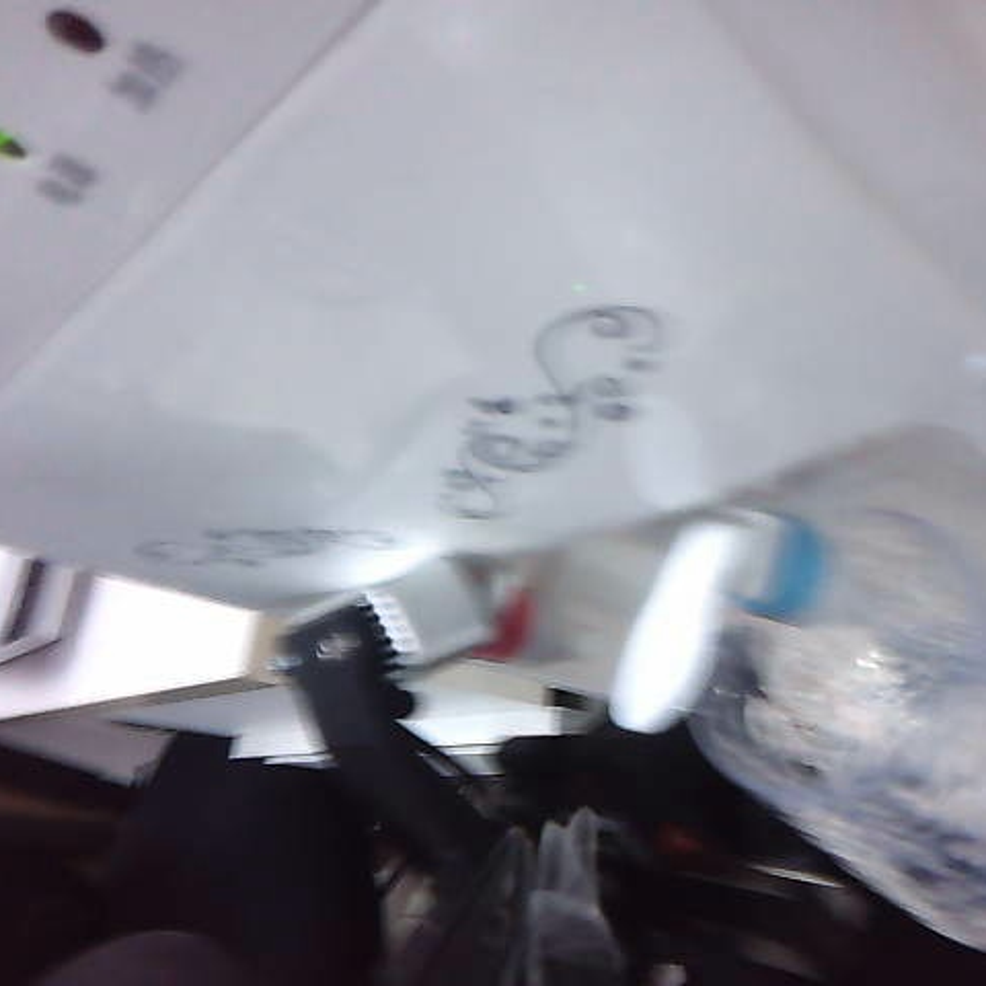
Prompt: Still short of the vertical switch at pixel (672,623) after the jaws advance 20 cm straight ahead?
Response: Nope.

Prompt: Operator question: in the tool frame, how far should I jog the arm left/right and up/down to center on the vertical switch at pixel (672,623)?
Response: Move 0.8 in to the right and 1.9 in down.

